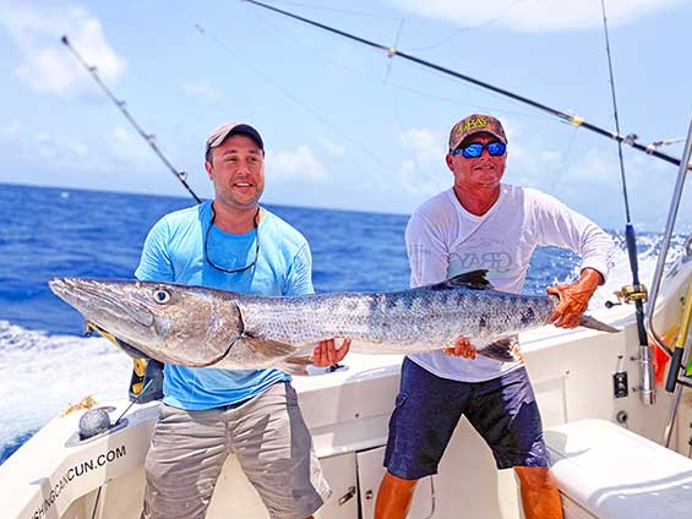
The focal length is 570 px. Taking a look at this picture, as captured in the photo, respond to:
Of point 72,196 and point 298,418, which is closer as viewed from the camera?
point 298,418

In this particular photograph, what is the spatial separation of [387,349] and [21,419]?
4.00m

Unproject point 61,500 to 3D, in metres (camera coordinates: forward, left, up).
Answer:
(1.98, 1.00, -0.85)

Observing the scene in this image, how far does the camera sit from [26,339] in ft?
23.8

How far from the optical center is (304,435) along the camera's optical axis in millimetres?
2276

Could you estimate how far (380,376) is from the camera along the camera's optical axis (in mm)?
2720

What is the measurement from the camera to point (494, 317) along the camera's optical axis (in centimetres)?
224

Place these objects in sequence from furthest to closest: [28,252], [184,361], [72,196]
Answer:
[72,196]
[28,252]
[184,361]

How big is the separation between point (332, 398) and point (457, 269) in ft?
2.71

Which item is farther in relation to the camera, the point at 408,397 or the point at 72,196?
the point at 72,196

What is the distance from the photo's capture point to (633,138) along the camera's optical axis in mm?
3274

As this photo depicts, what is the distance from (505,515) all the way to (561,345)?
93cm

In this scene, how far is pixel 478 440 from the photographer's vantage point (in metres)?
2.84

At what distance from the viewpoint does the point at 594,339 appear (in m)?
3.12

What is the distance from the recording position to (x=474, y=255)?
2.47 metres

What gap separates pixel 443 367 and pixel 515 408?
13.9 inches

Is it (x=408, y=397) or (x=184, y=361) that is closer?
(x=184, y=361)

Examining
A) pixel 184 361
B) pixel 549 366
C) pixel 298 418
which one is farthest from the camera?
pixel 549 366

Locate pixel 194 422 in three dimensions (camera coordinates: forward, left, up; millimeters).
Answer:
(2169, 586, -631)

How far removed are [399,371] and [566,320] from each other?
84 centimetres

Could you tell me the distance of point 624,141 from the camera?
332 cm

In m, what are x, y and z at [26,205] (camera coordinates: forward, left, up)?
(33.82, 19.26, 3.28)
